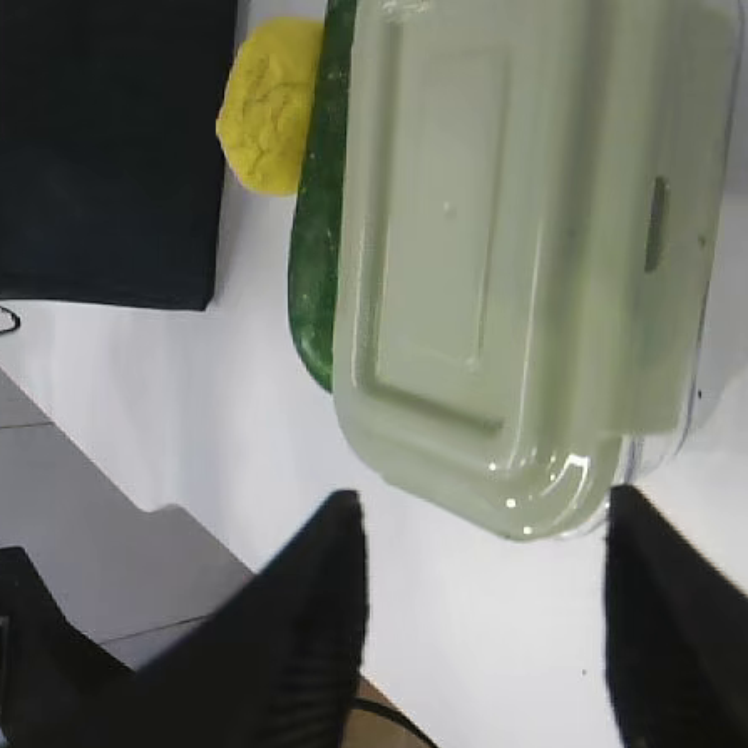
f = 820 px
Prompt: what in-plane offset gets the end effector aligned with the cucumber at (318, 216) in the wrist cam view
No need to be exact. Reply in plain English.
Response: The end effector points straight at the cucumber at (318, 216) after shifting 5 centimetres to the left and 1 centimetre up.

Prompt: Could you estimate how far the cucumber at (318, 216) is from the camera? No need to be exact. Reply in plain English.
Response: The estimated depth of the cucumber at (318, 216) from the camera is 28 centimetres.

